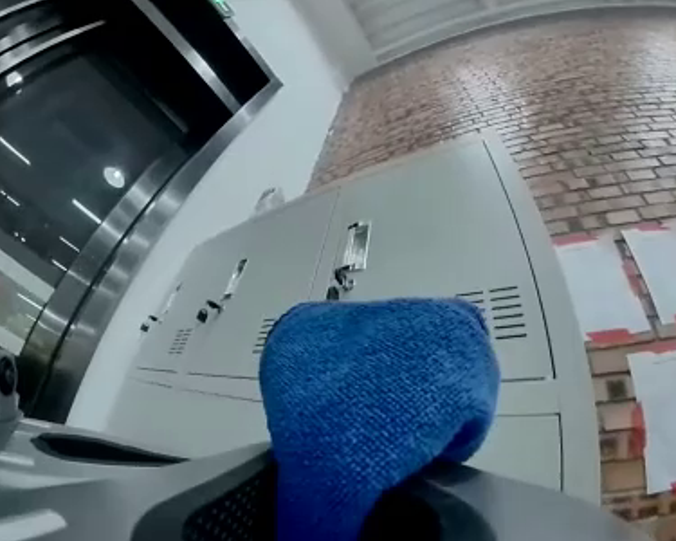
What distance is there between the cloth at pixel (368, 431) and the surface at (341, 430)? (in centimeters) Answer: 0.8 cm.
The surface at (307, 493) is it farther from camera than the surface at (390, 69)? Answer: No.
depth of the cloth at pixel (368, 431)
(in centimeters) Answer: 6.4 cm.
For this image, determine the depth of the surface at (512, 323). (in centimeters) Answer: 23.7 cm.
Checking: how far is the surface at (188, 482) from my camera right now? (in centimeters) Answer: 5.5 cm.
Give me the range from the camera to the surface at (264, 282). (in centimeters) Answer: 49.6 cm.
